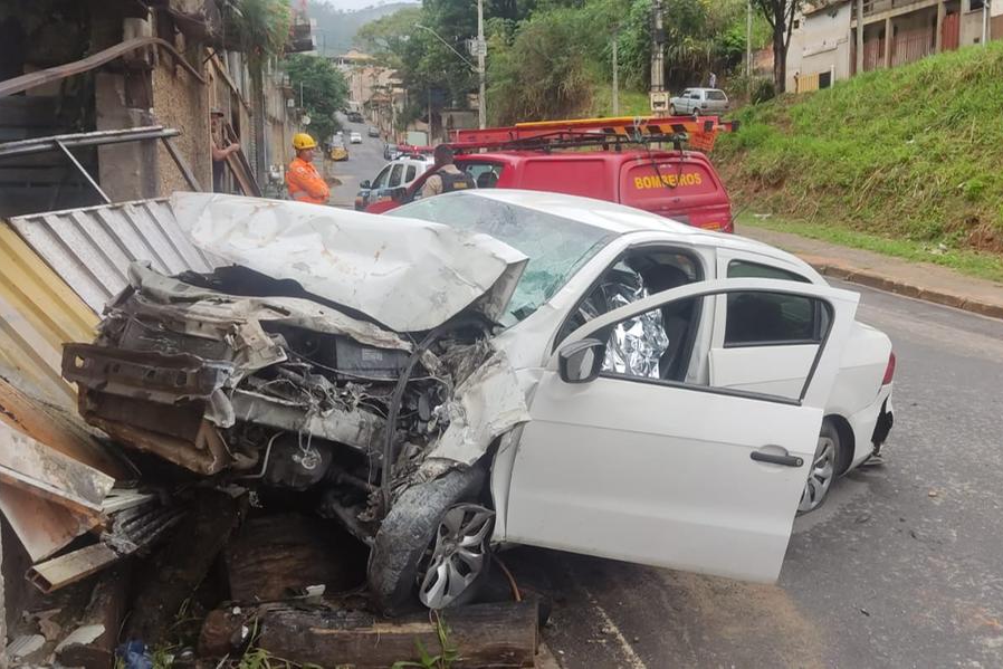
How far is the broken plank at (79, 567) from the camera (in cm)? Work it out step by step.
Edges: (29, 582), (115, 550)
Real size ≈ 31.7 cm
Size in the image = √((115 − 29)² + (582 − 550)²) = 92 px
Focal length ≈ 980 px
Distance from the camera = focal length × real size / size in the image = 980 × 31.7 / 92 = 337.7 cm
